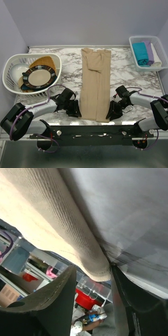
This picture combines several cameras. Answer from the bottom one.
<question>What depth would a depth sensor at the camera report for the beige t-shirt at <20, 188>?</question>
<answer>7 cm</answer>
<question>From where the camera is, is point <47, 183> the more distant one compared to point <59, 335>? Return a boolean.</question>
<answer>False</answer>
<question>depth from camera for point <128, 273></question>
<answer>14 cm</answer>
<question>Checking: how far is point <61, 200> from my camera right now?</question>
<answer>7 cm</answer>
<question>Please tell me the depth of point <158, 271> as seen from the camera.</question>
<answer>10 cm</answer>
<question>What's the depth to point <36, 305>?</question>
<answer>8 cm</answer>
